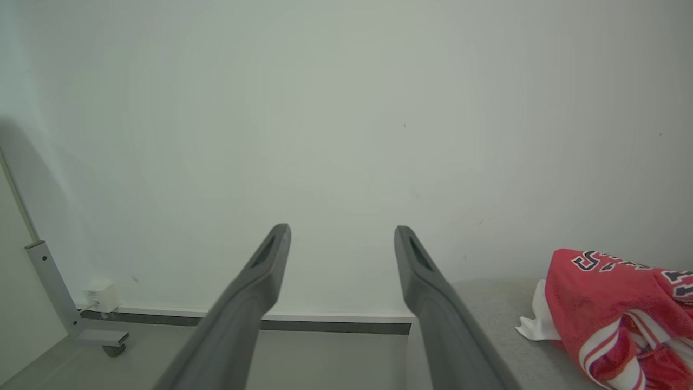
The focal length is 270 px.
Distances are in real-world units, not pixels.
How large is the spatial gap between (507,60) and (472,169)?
0.227m

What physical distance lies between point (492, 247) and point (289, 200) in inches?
21.02

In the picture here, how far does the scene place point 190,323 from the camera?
2.866 ft

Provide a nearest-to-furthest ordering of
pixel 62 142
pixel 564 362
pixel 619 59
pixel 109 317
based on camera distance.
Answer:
pixel 564 362 < pixel 619 59 < pixel 62 142 < pixel 109 317

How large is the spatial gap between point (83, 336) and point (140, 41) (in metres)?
0.862

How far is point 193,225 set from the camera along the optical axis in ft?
2.490

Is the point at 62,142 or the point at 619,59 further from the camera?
the point at 62,142

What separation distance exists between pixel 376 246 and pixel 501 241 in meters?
0.313

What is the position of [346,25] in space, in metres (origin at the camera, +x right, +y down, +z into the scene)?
(0.005, -0.399, 0.539)

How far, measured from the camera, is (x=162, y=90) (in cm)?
64.2

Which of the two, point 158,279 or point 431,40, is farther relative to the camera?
point 158,279

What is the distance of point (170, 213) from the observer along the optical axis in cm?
75.7

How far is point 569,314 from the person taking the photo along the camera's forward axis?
0.252 meters

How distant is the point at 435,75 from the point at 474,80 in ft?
0.266

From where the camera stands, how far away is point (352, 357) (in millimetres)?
729

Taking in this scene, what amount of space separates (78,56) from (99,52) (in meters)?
0.069

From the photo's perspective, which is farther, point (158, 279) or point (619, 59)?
point (158, 279)

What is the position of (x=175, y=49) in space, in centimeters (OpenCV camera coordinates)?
(-39.7, -39.4, 60.3)

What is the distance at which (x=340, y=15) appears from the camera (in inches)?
21.03

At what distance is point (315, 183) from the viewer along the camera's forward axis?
66.6 centimetres

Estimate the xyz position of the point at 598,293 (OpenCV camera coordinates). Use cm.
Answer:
(22.9, 6.9, 22.6)

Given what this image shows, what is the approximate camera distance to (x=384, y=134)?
603 millimetres

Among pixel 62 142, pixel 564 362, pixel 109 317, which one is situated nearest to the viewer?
pixel 564 362
